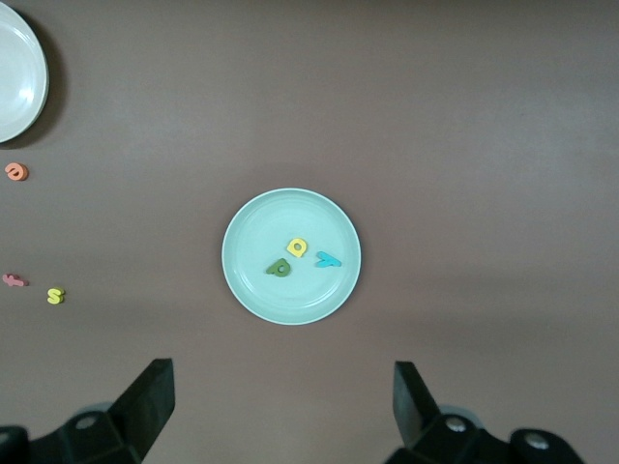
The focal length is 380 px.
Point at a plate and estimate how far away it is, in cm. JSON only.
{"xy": [302, 292], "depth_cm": 56.0}
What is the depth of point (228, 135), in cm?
53.9
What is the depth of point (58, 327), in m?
0.59
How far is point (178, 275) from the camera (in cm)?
56.8
